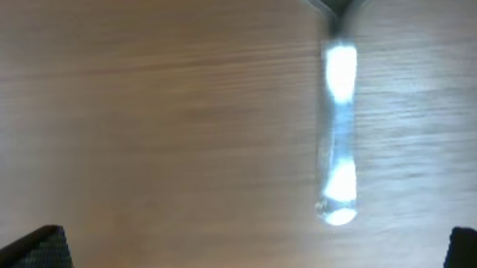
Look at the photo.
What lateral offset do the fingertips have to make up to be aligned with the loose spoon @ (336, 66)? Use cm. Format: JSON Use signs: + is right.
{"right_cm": 3.6}
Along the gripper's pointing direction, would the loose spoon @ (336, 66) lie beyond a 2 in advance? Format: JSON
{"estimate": true}
